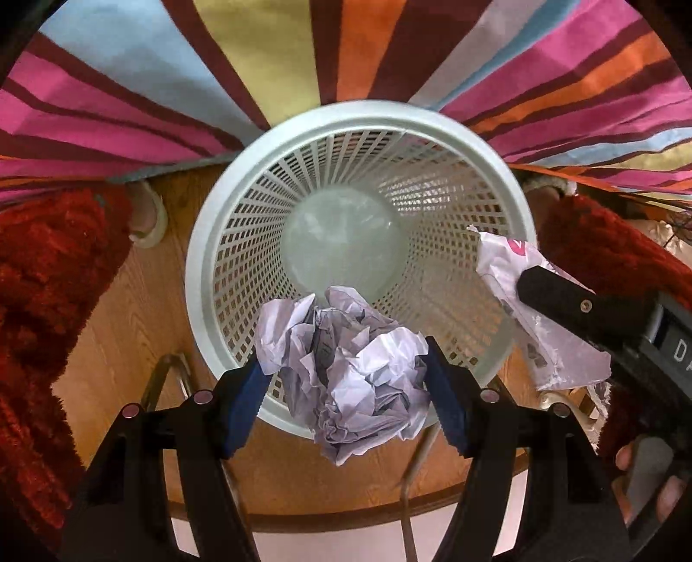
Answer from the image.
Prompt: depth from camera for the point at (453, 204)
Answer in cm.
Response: Relative to the camera, the point at (453, 204) sits at a depth of 22.1 centimetres.

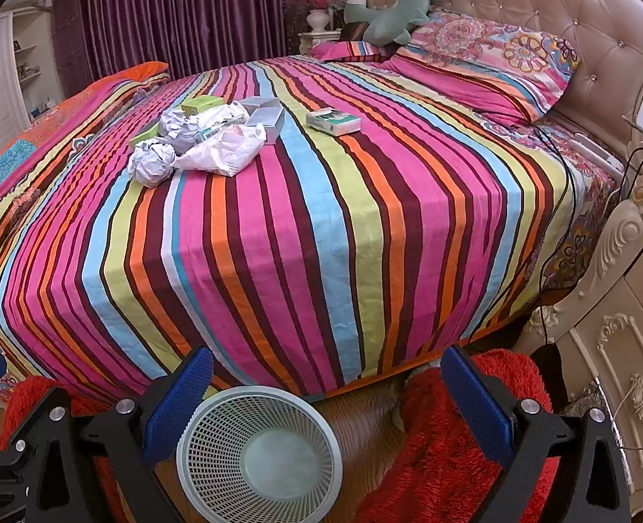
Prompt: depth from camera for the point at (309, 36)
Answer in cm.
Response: Relative to the camera, the point at (309, 36) sits at a depth of 153.0 centimetres.

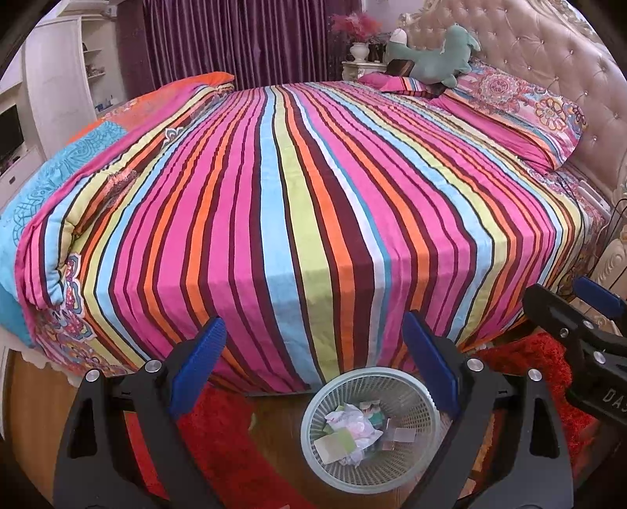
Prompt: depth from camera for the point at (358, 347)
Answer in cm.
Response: Relative to the camera, the point at (358, 347) sits at a depth of 33.7 centimetres.

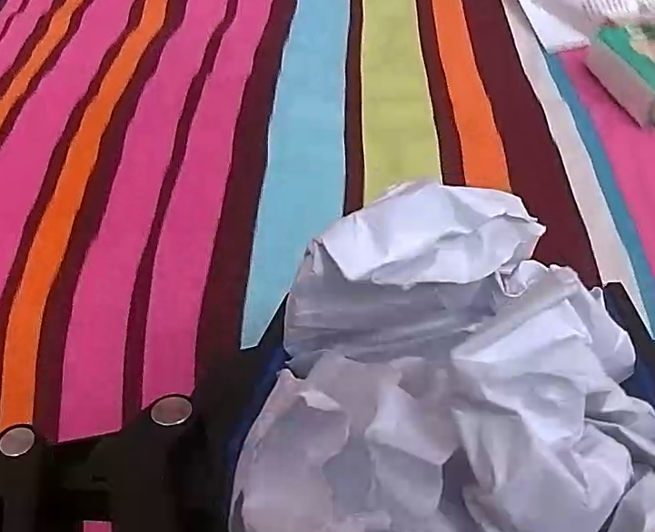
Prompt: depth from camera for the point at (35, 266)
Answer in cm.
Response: Relative to the camera, the point at (35, 266) sits at a depth of 20.0 centimetres.

